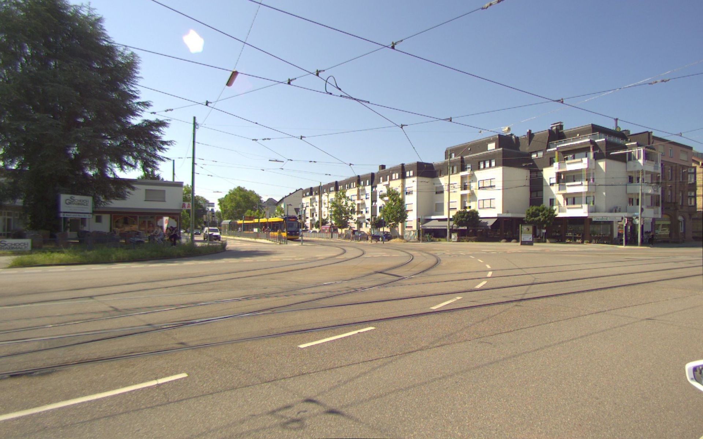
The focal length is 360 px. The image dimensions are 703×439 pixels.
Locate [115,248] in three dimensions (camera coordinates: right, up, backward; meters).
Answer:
(-13.27, -1.41, -20.05)

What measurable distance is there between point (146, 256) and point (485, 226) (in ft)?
145

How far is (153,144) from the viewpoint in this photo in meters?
30.6

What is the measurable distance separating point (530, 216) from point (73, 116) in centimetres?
4821

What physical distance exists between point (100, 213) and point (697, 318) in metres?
50.9

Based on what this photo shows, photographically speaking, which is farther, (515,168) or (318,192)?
(318,192)

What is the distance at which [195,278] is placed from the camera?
35.4 feet

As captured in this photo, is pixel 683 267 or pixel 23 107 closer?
pixel 683 267

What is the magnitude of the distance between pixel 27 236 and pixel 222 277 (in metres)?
16.4

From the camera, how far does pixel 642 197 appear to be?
4989cm

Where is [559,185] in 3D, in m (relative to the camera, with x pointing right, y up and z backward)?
(26.99, 4.61, -47.36)

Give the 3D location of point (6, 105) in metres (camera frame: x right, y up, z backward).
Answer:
(-24.69, 7.99, -25.62)

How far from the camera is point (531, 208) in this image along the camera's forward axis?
46024 mm

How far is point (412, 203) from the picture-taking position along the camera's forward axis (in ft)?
198

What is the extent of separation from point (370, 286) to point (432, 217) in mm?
50507

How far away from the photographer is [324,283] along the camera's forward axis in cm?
1008

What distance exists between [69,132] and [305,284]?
2312 cm

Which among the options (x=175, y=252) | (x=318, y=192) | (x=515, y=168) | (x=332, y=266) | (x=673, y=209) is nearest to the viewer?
(x=332, y=266)

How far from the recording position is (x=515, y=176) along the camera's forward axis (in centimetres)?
5154

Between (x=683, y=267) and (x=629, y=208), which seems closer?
(x=683, y=267)

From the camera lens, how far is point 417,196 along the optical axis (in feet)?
198

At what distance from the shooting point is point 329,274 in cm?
1204

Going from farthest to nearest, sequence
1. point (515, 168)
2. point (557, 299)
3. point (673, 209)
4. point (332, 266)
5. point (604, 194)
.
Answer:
point (673, 209) → point (515, 168) → point (604, 194) → point (332, 266) → point (557, 299)
